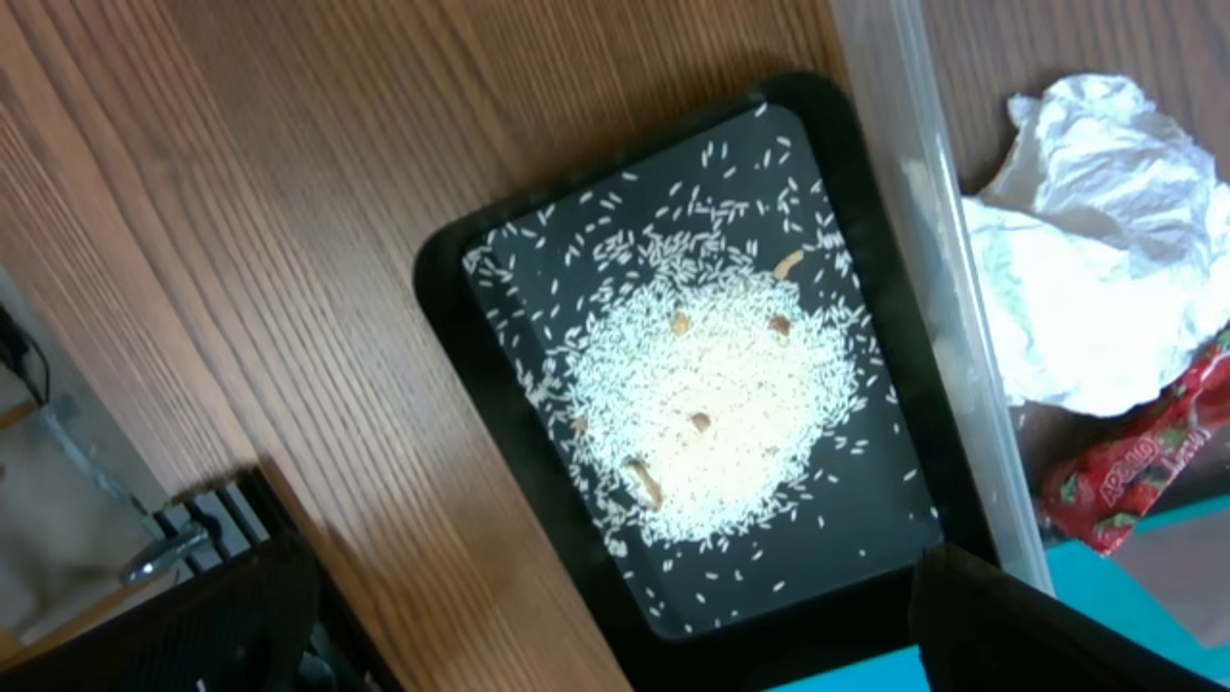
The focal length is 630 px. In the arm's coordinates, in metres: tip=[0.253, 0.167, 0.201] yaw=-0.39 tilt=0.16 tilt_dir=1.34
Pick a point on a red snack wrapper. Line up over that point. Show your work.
Red snack wrapper: at (1104, 487)
Where the gripper would land: (627, 291)
Gap right in the picture ≈ 0.211 m
Gap up in the picture ≈ -0.074 m
Picture right, in the arm's axes = (cos(yaw), sin(yaw)) = (cos(-0.39), sin(-0.39)) = (0.925, -0.380)
Picture up, in the arm's axes = (-sin(yaw), cos(yaw)) = (0.380, 0.925)
Move = gap right × picture right + gap up × picture up = 0.211 × (0.925, -0.380) + (-0.074) × (0.380, 0.925) = (0.167, -0.149) m
Goal = tip + move = (0.253, 0.167) + (0.167, -0.149) = (0.420, 0.018) m
Distance to move = √(0.167² + (-0.149)²) = 0.224 m
Lined up before moving (within 0.02 m)? 0.224 ≥ 0.02, so no
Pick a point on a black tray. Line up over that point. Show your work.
Black tray: at (856, 554)
Where the gripper would land: (627, 291)
Gap right in the picture ≈ 0.125 m
Gap up in the picture ≈ -0.141 m
Picture right, in the arm's axes = (cos(yaw), sin(yaw)) = (cos(-0.39), sin(-0.39)) = (0.925, -0.380)
Picture up, in the arm's axes = (-sin(yaw), cos(yaw)) = (0.380, 0.925)
Move = gap right × picture right + gap up × picture up = 0.125 × (0.925, -0.380) + (-0.141) × (0.380, 0.925) = (0.062, -0.178) m
Goal = tip + move = (0.253, 0.167) + (0.062, -0.178) = (0.315, -0.011) m
Distance to move = √(0.062² + (-0.178)²) = 0.188 m
Lined up before moving (within 0.02 m)? 0.188 ≥ 0.02, so no
